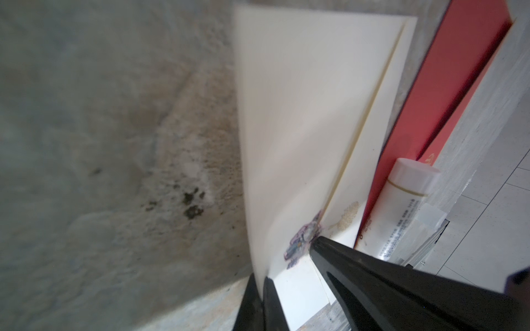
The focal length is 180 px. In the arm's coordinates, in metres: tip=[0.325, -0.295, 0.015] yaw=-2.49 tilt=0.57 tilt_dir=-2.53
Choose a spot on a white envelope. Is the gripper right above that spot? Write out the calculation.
White envelope: pixel (319, 63)
Spot straight below the gripper: (247, 273)
Offset right in the picture ≈ 0.029 m
Offset up in the picture ≈ 0.091 m
Picture right, in the arm's axes = (cos(yaw), sin(yaw)) = (cos(-2.49), sin(-2.49)) = (-0.795, -0.606)
Picture up, in the arm's axes = (-sin(yaw), cos(yaw)) = (0.606, -0.795)
Move = offset right · picture right + offset up · picture up = 0.029 · (-0.795, -0.606) + 0.091 · (0.606, -0.795) = (0.032, -0.090) m
Goal = tip + move = (0.325, -0.295) + (0.032, -0.090) = (0.357, -0.385) m
Length of the move = √(0.032² + (-0.090)²) = 0.096 m
Lined up (within 0.02 m)? 0.096 ≥ 0.02, so no
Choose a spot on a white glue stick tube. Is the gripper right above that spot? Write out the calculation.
White glue stick tube: pixel (413, 177)
Spot straight below the gripper: (247, 273)
Offset right in the picture ≈ 0.117 m
Offset up in the picture ≈ 0.030 m
Picture right, in the arm's axes = (cos(yaw), sin(yaw)) = (cos(-2.49), sin(-2.49)) = (-0.795, -0.606)
Picture up, in the arm's axes = (-sin(yaw), cos(yaw)) = (0.606, -0.795)
Move = offset right · picture right + offset up · picture up = 0.117 · (-0.795, -0.606) + 0.030 · (0.606, -0.795) = (-0.075, -0.095) m
Goal = tip + move = (0.325, -0.295) + (-0.075, -0.095) = (0.250, -0.390) m
Length of the move = √((-0.075)² + (-0.095)²) = 0.121 m
Lined up (within 0.02 m)? 0.121 ≥ 0.02, so no
